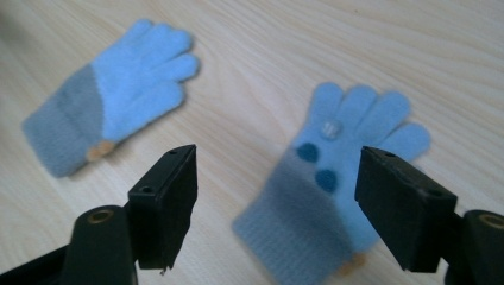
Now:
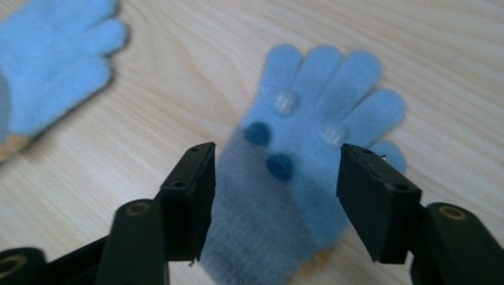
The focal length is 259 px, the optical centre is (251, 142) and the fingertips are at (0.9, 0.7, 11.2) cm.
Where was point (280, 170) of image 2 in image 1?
[326, 183]
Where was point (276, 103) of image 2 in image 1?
[323, 129]
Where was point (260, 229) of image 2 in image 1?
[308, 232]
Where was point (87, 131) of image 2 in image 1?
[160, 142]
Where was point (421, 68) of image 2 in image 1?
[443, 107]
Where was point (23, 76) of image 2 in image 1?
[114, 94]
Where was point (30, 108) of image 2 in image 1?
[118, 120]
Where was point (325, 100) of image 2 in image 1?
[363, 129]
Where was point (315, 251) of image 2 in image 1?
[354, 253]
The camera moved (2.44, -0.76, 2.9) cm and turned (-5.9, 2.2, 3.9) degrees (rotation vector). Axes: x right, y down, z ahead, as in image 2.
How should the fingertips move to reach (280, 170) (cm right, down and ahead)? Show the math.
Same point in image 1: (326, 183)
Lens distortion: small
With the camera's turn undone = (326, 183) rotated by (5.9, -2.2, -3.9) degrees = (316, 151)
Disparity in x = 316 - 280 = 36 px
Pixels from centre = 316 - 251 = 65 px
Depth = (focal length * move right - pixels from centre * move ahead) / disparity = (259 * 2.44 - 65 * 2.9) / 36 = (631.96 - 188.5) / 36 = 443.46 / 36 = 12.3 cm
Right of the camera = (x - centre x) * depth / focal length = (280 - 251) * 12.3 / 259 = 1.4 cm
Down from the camera = (y - centre y) * depth / focal length = (170 - 142) * 12.3 / 259 = 1.3 cm
Offset = (right, down, depth) - fingertips = (1.4, 1.3, 12.3) - (0.9, 0.7, 11.2) = (0.5, 0.6, 1.1) cm
Is that point where the fingertips would close? maybe
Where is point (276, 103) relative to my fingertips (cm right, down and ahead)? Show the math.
Same point in image 1: (323, 129)
Lens distortion: small
With the camera's turn undone = (323, 129) rotated by (5.9, -2.2, -3.9) degrees = (311, 98)
Disparity in x = 311 - 276 = 35 px
Pixels from centre = 311 - 251 = 60 px
Depth = (focal length * move right - pixels from centre * move ahead) / disparity = (259 * 2.44 - 60 * 2.9) / 35 = (631.96 - 174) / 35 = 457.96 / 35 = 13.1 cm
Right of the camera = (x - centre x) * depth / focal length = (276 - 251) * 13.1 / 259 = 1.3 cm
Down from the camera = (y - centre y) * depth / focal length = (103 - 142) * 13.1 / 259 = -2.0 cm
Offset = (right, down, depth) - fingertips = (1.3, -2.0, 13.1) - (0.9, 0.7, 11.2) = (0.4, -2.7, 1.9) cm
Is that point where the fingertips would close? no
